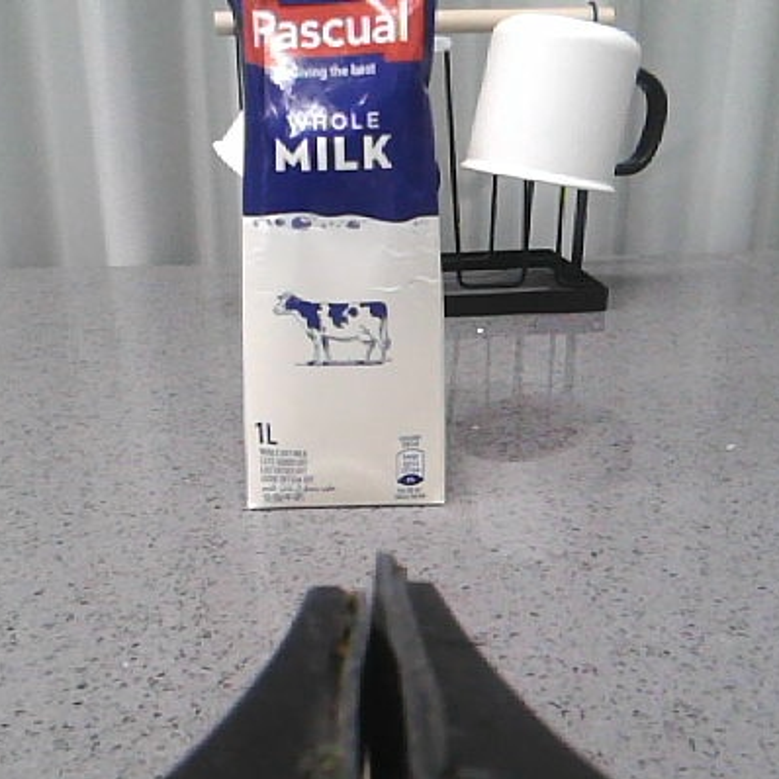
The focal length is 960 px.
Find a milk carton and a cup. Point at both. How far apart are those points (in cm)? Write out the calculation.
Milk carton: at (341, 177), depth: about 30.4 cm
Cup: at (564, 77), depth: about 53.4 cm
Difference in the image plane: about 16.4 cm
Depth difference = 53.4 - 30.4 = 23.0 cm
Distance = sqrt(difference in the image plane^2 + depth difference^2) = sqrt(16.4^2 + 23.0^2) = 28.2 cm
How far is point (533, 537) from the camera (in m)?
0.337
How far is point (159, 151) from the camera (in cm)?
74.9
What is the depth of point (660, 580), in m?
0.309
